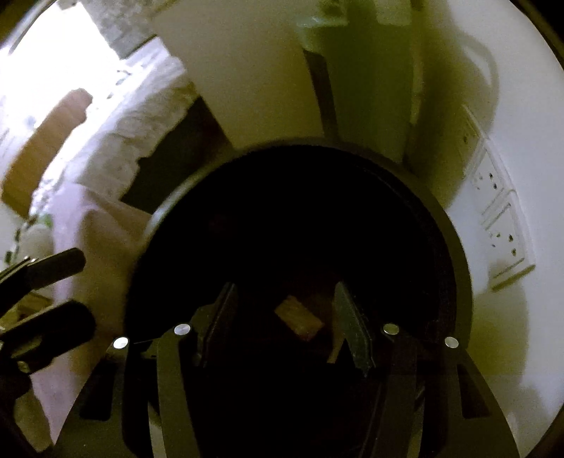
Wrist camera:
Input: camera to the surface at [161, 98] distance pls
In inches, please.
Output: The distance from the camera to the surface at [161, 98] is 23.9 in.
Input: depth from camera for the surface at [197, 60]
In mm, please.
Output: The surface at [197, 60] lies at roughly 385 mm from the camera.
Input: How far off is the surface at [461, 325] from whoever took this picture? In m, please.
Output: The camera is separated from the surface at [461, 325] by 0.102 m.
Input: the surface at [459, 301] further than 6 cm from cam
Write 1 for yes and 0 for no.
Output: 1
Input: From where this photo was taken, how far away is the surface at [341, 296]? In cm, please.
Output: Seen from the camera, the surface at [341, 296] lies at a depth of 10.8 cm.
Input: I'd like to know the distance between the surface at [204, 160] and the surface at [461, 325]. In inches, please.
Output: The surface at [204, 160] and the surface at [461, 325] sit about 41.3 in from each other.
